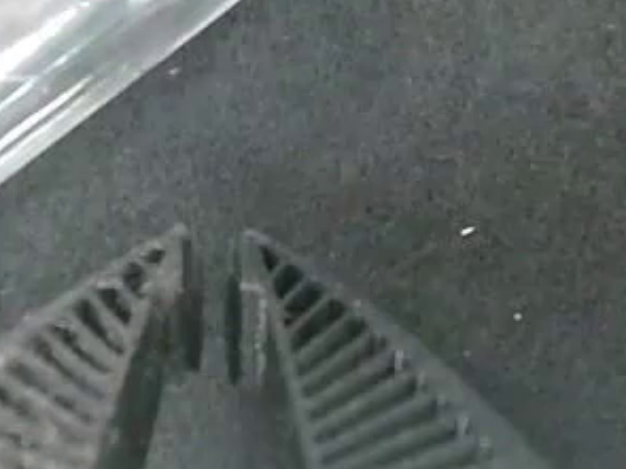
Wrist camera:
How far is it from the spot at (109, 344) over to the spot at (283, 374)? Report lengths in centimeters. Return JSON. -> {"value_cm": 2.0}
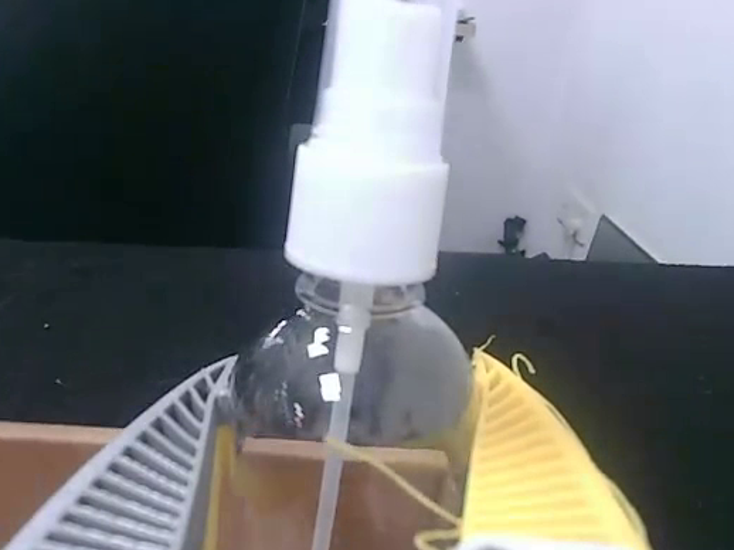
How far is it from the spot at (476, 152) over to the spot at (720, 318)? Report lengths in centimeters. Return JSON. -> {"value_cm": 121.0}
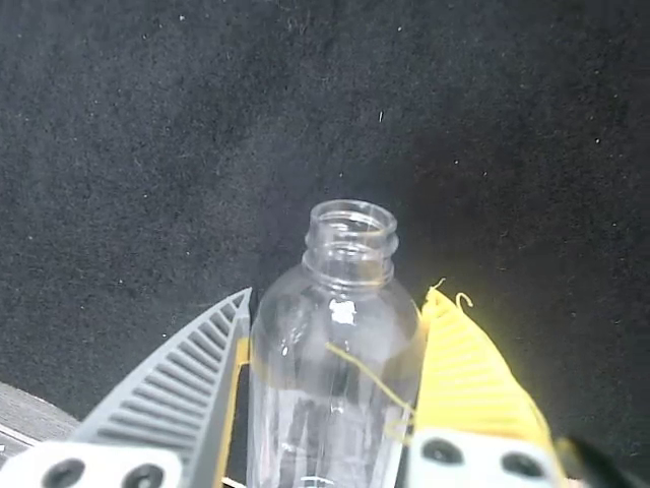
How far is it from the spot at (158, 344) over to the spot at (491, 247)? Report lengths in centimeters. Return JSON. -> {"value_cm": 14.0}
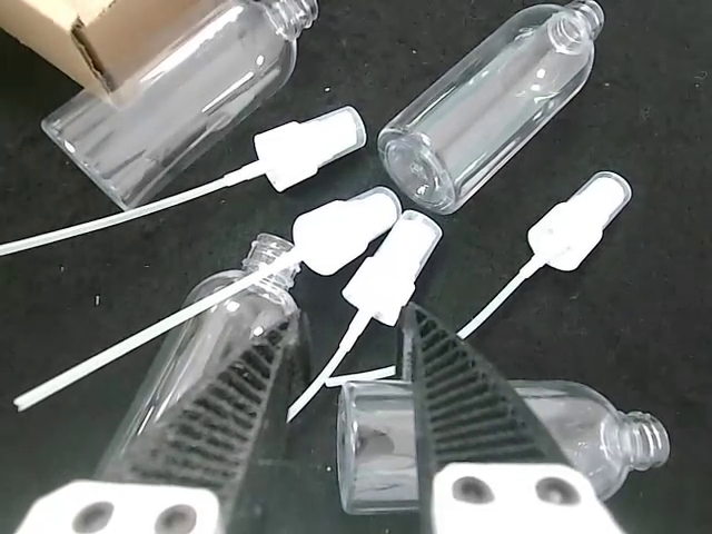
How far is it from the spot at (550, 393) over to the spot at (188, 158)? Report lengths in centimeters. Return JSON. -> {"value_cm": 16.3}
